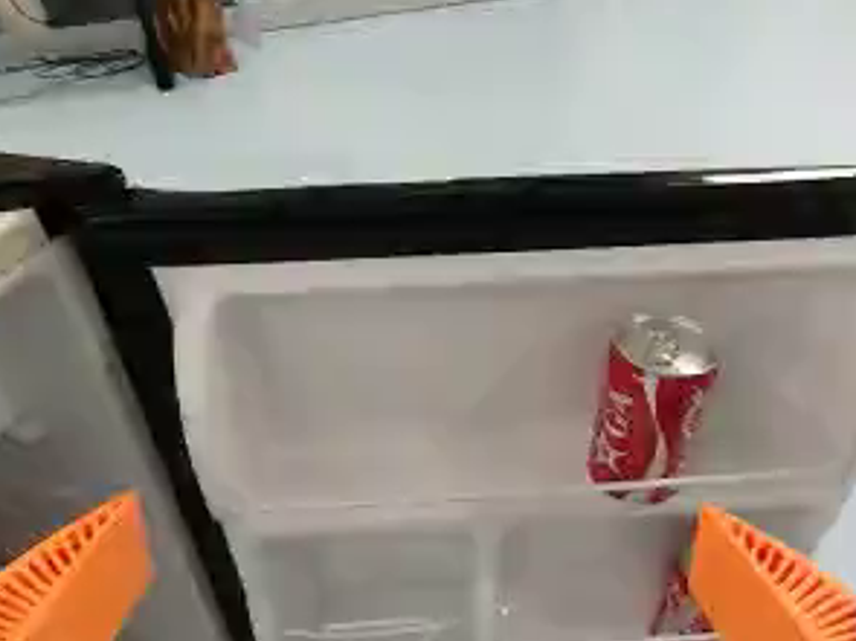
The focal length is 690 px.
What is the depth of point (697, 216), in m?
0.338
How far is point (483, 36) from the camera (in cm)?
322.0
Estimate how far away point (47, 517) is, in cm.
53.7
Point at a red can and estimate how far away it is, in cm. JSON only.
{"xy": [663, 366], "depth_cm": 35.9}
